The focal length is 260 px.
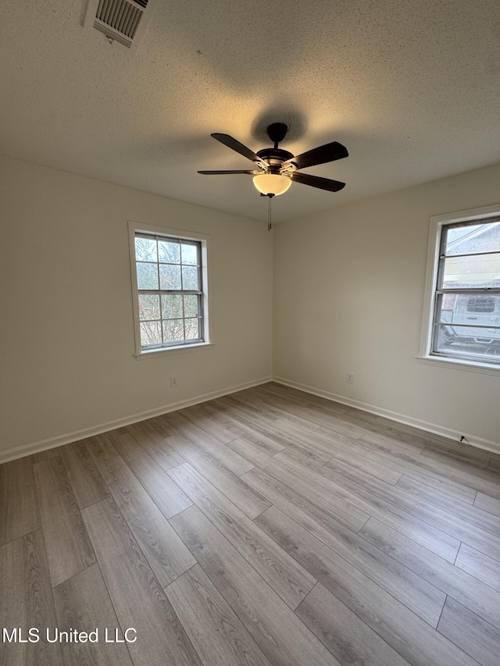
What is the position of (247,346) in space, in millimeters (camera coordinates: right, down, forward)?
(-42, 202, 4008)

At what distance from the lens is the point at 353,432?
271 cm

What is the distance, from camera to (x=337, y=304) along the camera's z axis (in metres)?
3.42

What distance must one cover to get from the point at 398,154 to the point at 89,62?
209 centimetres

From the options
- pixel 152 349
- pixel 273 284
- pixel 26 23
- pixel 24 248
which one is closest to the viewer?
pixel 26 23

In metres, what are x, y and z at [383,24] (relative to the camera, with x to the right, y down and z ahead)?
(0.55, -1.26, 1.08)

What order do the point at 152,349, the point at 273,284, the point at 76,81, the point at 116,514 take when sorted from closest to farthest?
1. the point at 76,81
2. the point at 116,514
3. the point at 152,349
4. the point at 273,284

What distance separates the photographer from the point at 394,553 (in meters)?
1.45

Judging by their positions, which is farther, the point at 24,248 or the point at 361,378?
the point at 361,378

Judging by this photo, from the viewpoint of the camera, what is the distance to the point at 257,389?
13.0 feet

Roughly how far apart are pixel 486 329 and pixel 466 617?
218 centimetres

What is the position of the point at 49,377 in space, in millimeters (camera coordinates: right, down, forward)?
(-1836, 408, 2418)

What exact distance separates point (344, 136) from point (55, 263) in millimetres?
2562

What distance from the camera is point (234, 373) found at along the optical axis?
390cm

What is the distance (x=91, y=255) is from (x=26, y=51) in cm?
153

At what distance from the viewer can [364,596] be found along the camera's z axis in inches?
48.9

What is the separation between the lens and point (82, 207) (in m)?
2.47

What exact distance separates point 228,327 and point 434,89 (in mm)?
2923

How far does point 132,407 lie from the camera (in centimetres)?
294

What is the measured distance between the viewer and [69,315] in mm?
2475

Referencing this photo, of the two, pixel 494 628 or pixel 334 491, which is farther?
pixel 334 491

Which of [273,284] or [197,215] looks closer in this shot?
[197,215]

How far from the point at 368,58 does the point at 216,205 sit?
7.38 feet
